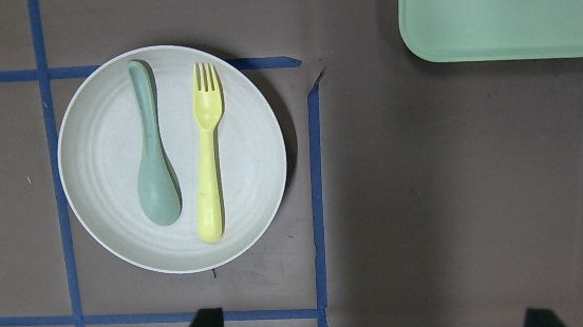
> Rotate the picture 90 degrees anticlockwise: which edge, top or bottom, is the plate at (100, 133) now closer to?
Bottom
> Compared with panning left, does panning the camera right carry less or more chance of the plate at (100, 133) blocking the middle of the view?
Less
